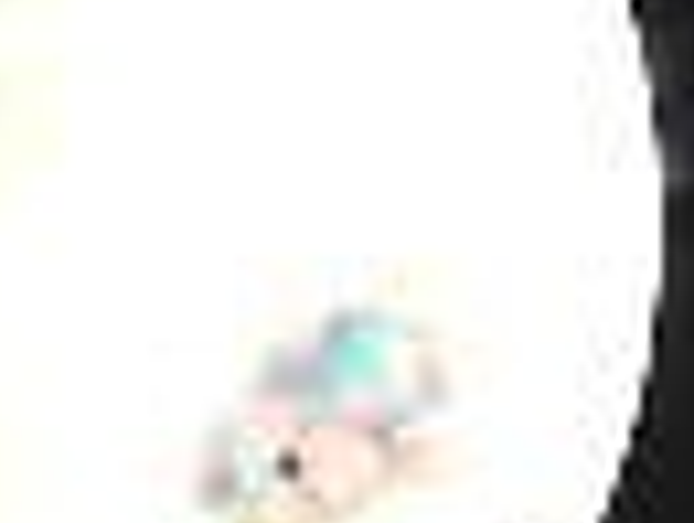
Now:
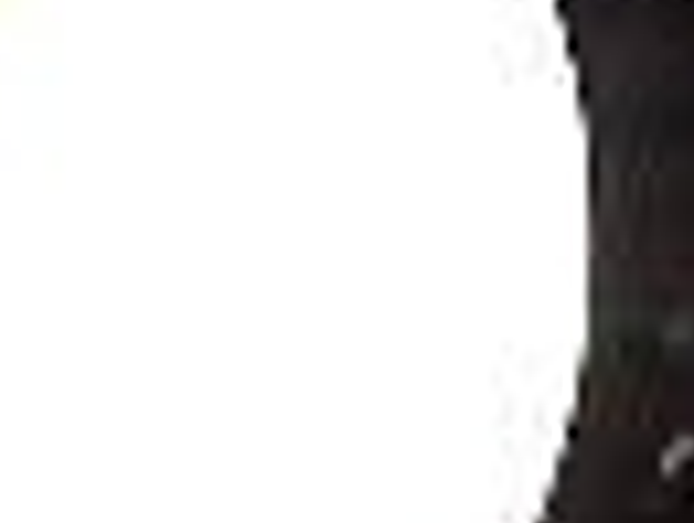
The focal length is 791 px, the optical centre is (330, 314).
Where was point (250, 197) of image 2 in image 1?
[313, 73]
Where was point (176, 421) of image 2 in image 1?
[306, 304]
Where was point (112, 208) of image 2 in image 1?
[187, 120]
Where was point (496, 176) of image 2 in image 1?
out of view
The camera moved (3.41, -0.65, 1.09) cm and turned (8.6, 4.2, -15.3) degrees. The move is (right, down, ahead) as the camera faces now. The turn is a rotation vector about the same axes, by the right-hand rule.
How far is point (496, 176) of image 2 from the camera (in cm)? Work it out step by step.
Same point in image 1: out of view, so can't triangulate
Estimated depth ~ 59.4 cm
